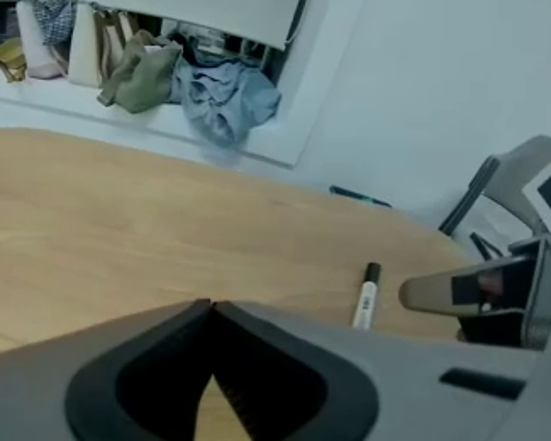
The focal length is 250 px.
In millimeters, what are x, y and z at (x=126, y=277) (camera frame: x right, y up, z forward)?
(-123, -52, 195)

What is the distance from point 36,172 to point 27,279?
0.15 metres

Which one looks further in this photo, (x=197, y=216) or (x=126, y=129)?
(x=126, y=129)

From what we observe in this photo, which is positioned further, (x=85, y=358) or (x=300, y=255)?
(x=300, y=255)

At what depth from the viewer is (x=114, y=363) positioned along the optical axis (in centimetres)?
5.7

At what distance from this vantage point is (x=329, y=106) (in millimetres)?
775

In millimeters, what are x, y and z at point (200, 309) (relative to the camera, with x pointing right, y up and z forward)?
(-29, -37, 100)

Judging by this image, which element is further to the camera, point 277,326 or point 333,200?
point 333,200

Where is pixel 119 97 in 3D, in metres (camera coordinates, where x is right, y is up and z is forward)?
(-0.406, 0.324, 0.546)

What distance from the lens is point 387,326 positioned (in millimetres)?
279

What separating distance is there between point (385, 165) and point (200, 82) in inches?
28.87

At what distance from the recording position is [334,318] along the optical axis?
260 millimetres

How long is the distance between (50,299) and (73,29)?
78.5 cm

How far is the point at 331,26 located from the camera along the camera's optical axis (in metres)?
0.60

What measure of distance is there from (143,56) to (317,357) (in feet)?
2.41

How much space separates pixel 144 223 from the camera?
244 mm

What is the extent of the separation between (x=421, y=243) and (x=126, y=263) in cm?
45.8

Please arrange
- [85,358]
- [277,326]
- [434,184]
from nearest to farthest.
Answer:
[85,358] → [277,326] → [434,184]

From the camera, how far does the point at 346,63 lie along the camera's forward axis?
0.69 m

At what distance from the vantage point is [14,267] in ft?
0.47

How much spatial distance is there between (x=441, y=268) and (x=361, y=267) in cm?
18.2

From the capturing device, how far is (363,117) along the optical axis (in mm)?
821

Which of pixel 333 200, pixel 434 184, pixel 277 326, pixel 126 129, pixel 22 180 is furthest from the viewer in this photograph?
pixel 434 184
